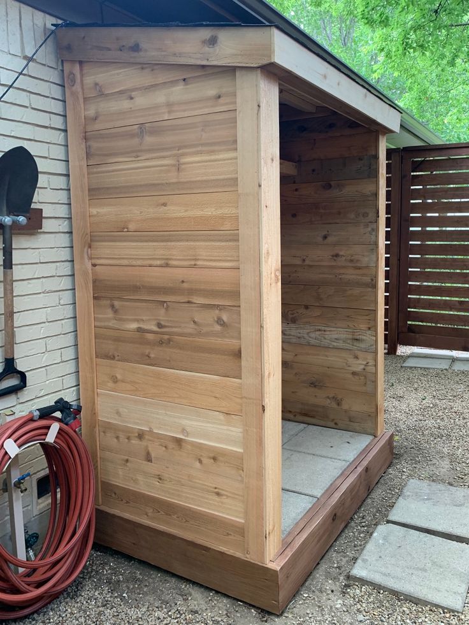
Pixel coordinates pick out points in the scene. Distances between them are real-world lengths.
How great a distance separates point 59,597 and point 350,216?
2.63 metres

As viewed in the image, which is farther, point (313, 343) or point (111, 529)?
point (313, 343)

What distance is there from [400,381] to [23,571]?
4.39 meters

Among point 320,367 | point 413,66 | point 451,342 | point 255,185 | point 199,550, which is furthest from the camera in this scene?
point 413,66

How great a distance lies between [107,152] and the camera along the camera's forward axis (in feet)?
8.17

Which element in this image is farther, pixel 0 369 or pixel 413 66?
pixel 413 66

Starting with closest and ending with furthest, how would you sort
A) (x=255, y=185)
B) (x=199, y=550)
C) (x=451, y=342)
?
(x=255, y=185)
(x=199, y=550)
(x=451, y=342)

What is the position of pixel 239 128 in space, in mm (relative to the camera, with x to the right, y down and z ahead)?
(20, -680, 2072)

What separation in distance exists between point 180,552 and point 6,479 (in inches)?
32.2

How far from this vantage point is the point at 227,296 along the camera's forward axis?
87.4 inches

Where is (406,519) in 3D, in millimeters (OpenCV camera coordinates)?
(917, 1102, 2988)

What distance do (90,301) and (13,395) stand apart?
0.54 metres

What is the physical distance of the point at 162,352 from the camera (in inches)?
96.8

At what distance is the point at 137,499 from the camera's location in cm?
263

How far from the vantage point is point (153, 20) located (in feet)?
9.52

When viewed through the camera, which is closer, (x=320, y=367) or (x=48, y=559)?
(x=48, y=559)

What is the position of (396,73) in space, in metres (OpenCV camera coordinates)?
(2.84, -4.21, 9.88)

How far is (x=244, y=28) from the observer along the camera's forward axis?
197 centimetres

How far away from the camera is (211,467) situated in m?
2.35

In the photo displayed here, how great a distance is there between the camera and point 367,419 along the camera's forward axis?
3.69 m

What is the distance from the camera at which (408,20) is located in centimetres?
845

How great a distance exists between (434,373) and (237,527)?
4430 millimetres

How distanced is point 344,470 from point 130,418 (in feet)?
4.35
